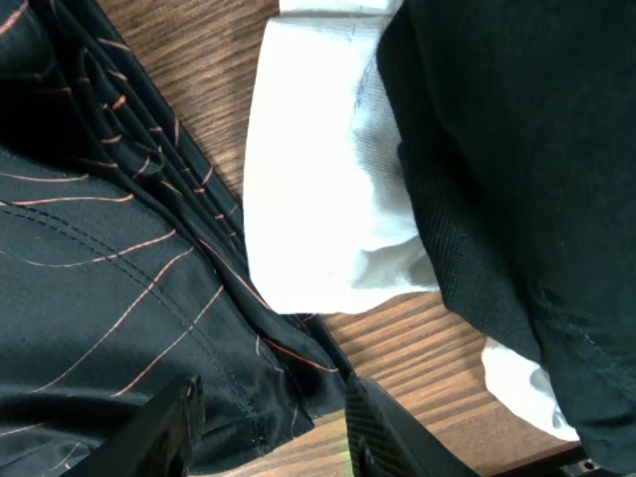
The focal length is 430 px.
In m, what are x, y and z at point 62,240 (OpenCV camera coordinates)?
(-0.060, 0.000, 0.095)

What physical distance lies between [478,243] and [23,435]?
0.16 meters

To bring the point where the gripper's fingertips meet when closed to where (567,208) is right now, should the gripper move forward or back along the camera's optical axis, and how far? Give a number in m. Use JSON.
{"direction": "back", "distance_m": 0.018}

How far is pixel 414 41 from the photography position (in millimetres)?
76

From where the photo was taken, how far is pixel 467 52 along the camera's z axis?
0.209 ft

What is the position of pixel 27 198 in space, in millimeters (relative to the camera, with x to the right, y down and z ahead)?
(-62, -9, 85)

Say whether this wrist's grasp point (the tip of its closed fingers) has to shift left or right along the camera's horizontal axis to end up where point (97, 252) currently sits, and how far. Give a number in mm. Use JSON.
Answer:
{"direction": "left", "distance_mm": 43}

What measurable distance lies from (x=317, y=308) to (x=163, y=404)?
0.06m

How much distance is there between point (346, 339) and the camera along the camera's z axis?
14.9cm

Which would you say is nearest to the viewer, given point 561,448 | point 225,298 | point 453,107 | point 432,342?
point 453,107

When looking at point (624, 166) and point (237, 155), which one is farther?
point (237, 155)

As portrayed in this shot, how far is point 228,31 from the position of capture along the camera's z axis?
83 millimetres

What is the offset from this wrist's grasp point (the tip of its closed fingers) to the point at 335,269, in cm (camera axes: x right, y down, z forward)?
(1.5, -2.6, 2.4)

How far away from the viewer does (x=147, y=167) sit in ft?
0.29

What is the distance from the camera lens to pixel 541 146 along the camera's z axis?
2.73 inches

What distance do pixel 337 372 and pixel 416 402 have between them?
5.5cm

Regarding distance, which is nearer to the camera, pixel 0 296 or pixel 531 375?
pixel 0 296

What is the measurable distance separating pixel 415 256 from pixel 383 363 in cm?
6.3

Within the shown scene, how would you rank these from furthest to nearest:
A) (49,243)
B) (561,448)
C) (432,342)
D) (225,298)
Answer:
1. (561,448)
2. (432,342)
3. (225,298)
4. (49,243)

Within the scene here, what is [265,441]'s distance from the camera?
0.532 ft

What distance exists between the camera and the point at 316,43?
0.274ft

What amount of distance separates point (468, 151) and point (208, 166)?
5.6cm

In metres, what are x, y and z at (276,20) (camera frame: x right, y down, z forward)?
(-0.008, -0.042, 0.081)

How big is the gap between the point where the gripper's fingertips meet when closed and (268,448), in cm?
8.4

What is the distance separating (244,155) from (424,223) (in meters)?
0.04

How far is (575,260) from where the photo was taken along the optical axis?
0.09 meters

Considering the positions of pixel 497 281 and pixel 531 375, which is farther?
pixel 531 375
